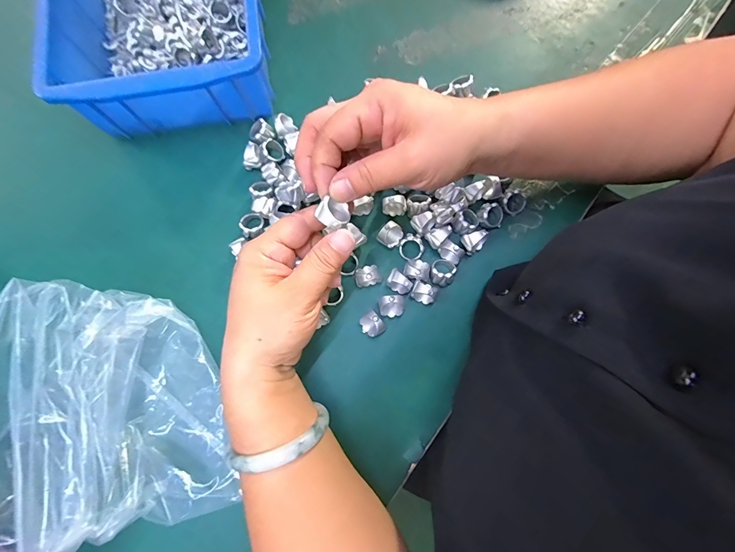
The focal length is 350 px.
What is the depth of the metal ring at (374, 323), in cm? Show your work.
Endpoints: (363, 315), (381, 334)
Actual span: about 2.1 cm
Span in pixels = sqrt((381 - 363)^2 + (334 - 315)^2) = 26 px
Distance from the camera = focal length * actual span / span in pixels = 350 * 2.1 / 26 = 28.3 cm
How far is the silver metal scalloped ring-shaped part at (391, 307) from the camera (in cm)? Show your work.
Endpoints: (378, 306), (404, 306)
Actual span: about 2.2 cm
Span in pixels = 404 - 378 = 26 px
Distance from the camera = focal length * actual span / span in pixels = 350 * 2.2 / 26 = 29.6 cm
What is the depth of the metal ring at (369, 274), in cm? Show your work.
Endpoints: (355, 281), (380, 274)
Actual span: about 2.2 cm
Span in pixels = sqrt((380 - 355)^2 + (281 - 274)^2) = 26 px
Distance from the camera = focal length * actual span / span in pixels = 350 * 2.2 / 26 = 29.6 cm
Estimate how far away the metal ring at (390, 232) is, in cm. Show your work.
Endpoints: (397, 224), (383, 245)
Actual span: about 2.2 cm
Span in pixels = sqrt((397 - 383)^2 + (245 - 224)^2) = 25 px
Distance from the camera = focal length * actual span / span in pixels = 350 * 2.2 / 25 = 30.8 cm
